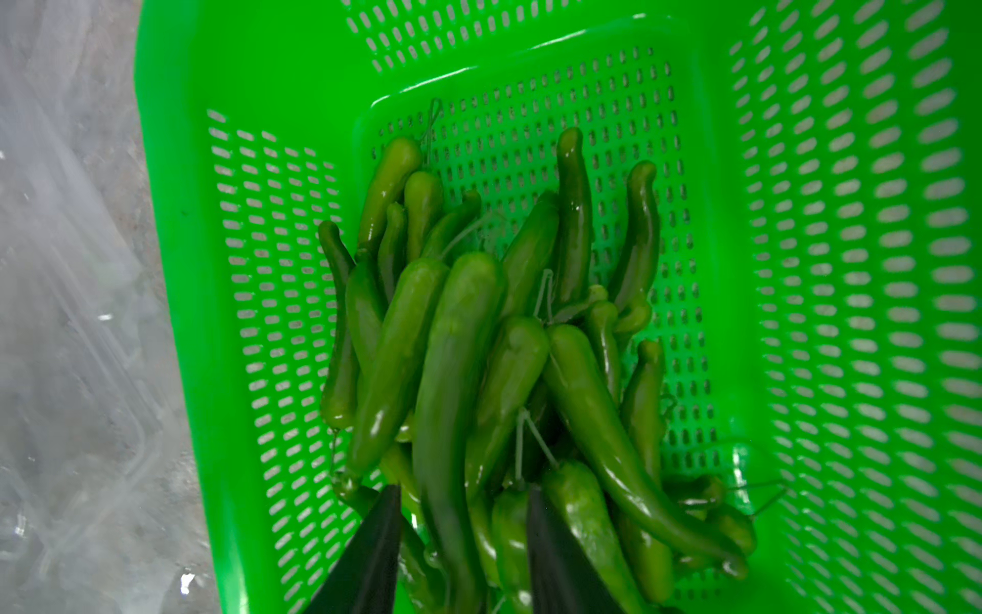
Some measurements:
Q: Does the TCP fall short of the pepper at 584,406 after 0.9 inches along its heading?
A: yes
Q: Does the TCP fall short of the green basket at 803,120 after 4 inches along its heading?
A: no
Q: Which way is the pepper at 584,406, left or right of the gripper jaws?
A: right
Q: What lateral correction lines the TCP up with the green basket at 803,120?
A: right by 0.122 meters
